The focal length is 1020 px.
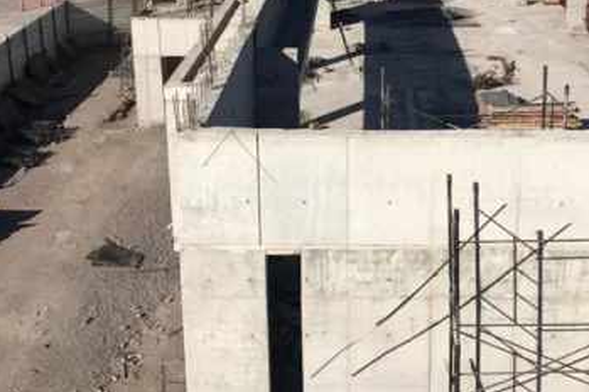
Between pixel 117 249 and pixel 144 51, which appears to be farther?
pixel 144 51

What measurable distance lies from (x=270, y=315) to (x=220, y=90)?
13.1ft

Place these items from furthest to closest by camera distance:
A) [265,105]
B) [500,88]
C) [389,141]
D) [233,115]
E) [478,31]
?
[478,31], [500,88], [265,105], [233,115], [389,141]

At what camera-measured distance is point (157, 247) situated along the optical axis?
891 inches

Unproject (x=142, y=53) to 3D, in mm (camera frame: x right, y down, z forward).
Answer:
(-4389, -4141, 30049)

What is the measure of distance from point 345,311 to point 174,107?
3136 millimetres

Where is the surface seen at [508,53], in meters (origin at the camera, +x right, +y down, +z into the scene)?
(7.03, -4.68, 33.17)

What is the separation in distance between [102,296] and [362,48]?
674 inches

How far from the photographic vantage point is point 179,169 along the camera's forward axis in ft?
38.1

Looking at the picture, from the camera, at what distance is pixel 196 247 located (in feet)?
39.3

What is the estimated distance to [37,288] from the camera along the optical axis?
20.9m

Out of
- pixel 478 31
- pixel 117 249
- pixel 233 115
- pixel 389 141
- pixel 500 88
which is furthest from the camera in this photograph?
pixel 478 31

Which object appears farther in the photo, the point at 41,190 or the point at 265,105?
the point at 41,190

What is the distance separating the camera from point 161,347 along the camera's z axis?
18.7 meters

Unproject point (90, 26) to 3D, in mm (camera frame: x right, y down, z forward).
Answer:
(-7671, -6400, 39173)

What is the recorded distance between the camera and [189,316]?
480 inches

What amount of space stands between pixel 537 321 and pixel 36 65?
84.5 ft

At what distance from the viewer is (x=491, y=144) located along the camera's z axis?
11383mm

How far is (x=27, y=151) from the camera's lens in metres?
28.6

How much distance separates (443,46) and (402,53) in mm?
1530

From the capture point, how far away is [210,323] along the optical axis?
12.3 metres

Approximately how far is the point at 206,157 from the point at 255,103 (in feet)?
20.7

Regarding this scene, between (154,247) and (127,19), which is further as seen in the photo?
(127,19)
